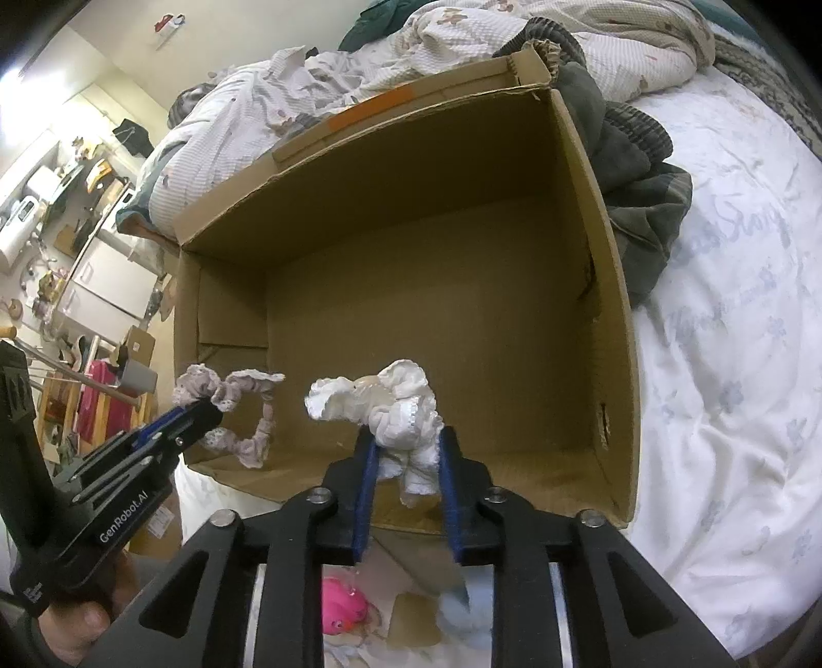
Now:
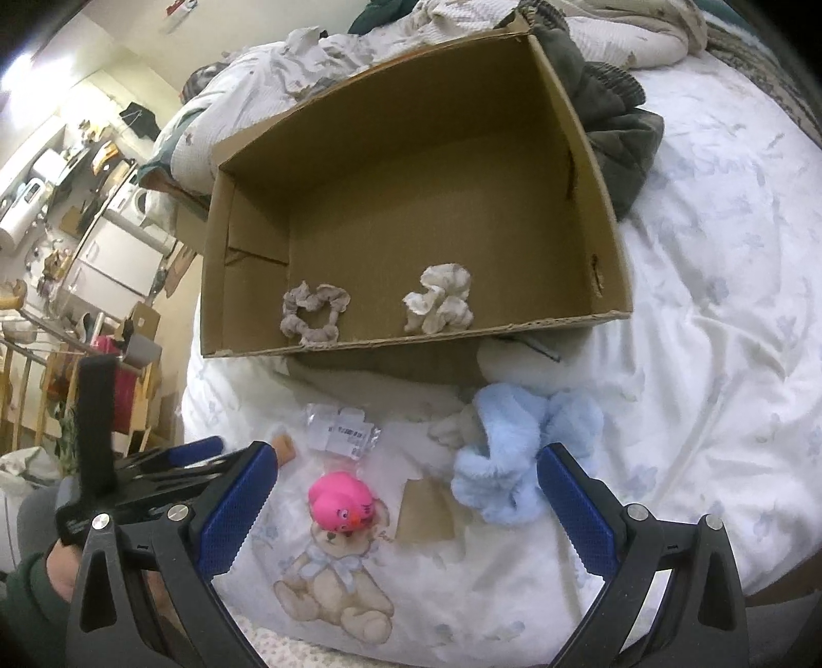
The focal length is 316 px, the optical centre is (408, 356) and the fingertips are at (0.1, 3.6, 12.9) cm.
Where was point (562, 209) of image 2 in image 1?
[572, 311]
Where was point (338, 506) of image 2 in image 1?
[332, 618]
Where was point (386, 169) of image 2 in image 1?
[370, 242]
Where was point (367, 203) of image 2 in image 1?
[348, 285]
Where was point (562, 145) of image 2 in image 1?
[580, 235]
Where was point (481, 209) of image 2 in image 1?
[478, 308]
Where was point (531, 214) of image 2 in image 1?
[536, 315]
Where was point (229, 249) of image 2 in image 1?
[201, 345]
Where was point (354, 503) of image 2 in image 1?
[348, 612]
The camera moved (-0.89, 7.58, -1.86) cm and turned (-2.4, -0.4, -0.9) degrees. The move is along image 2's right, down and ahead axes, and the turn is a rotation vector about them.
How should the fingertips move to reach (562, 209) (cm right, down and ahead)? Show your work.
Match in image 1: (572, 311)
Lens distortion: too large to triangulate
Depth by eye ≈ 19.7 cm
Right of the camera ≈ 11.5 cm
Down from the camera ≈ -10.9 cm
Offset = (right, down, depth) - fingertips = (11.5, -10.9, 19.7) - (0.1, 3.6, 12.9) = (11.4, -14.5, 6.8) cm
Between the fingers? no
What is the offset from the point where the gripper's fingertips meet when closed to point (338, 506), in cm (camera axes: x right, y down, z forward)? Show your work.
Match in image 1: (332, 618)
Lens distortion: too large to triangulate
Depth by eye ≈ 18.5 cm
Right of the camera ≈ -4.5 cm
Down from the camera ≈ 9.8 cm
Offset = (right, down, depth) - fingertips = (-4.5, 9.8, 18.5) - (0.1, 3.6, 12.9) = (-4.6, 6.2, 5.6) cm
Between the fingers? no
